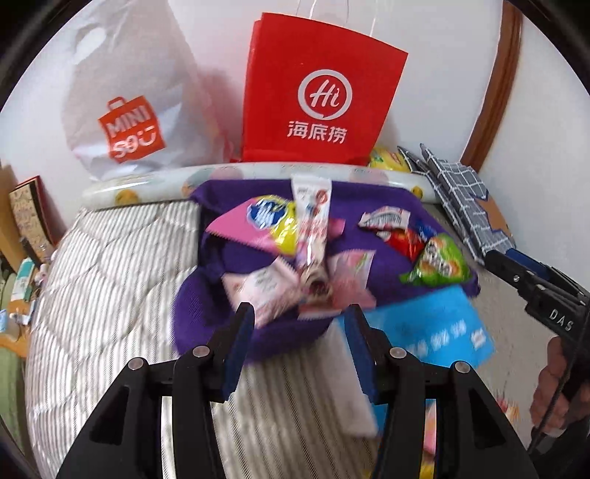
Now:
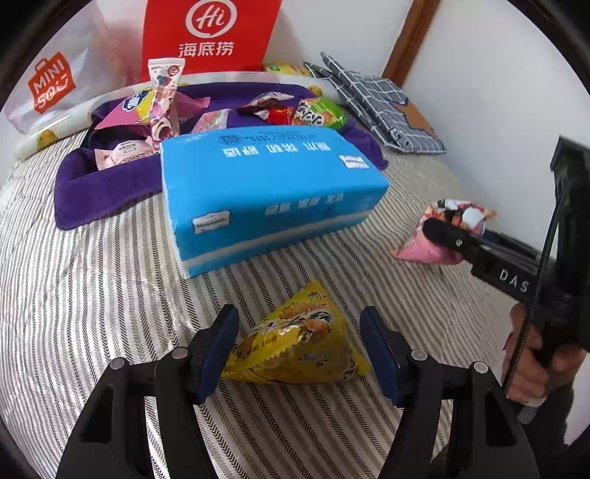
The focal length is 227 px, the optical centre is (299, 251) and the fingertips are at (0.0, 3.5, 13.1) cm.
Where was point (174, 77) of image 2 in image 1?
[323, 208]
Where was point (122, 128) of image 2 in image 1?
[248, 246]
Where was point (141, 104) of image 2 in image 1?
[279, 228]
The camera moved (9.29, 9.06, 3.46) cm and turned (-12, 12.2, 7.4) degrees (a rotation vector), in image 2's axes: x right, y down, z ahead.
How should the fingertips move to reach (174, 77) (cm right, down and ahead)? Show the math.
Match in image 1: (323, 208)
Lens distortion: too large to triangulate
Depth ≈ 14.4 cm
Right of the camera ≈ -11.9 cm
Down from the camera ≈ -16.6 cm
Offset = (right, down, depth) − fingertips = (-11.9, -16.6, 14.4) − (0.0, 3.5, 13.1) = (-11.9, -20.1, 1.3) cm
Between the fingers? no
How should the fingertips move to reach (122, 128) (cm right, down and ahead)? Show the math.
Match in image 1: (248, 246)
Lens distortion: too large to triangulate
Depth ≈ 16.0 cm
Right of the camera ≈ -18.8 cm
Down from the camera ≈ -13.1 cm
Offset = (right, down, depth) − fingertips = (-18.8, -13.1, 16.0) − (0.0, 3.5, 13.1) = (-18.8, -16.6, 2.9) cm
Between the fingers? no
